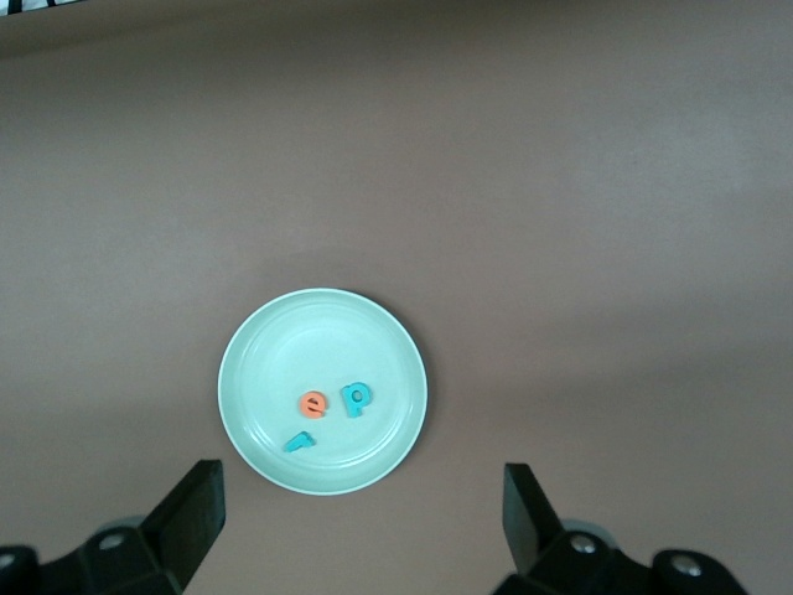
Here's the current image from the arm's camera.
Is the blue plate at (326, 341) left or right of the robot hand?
left
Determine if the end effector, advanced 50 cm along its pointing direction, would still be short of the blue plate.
no
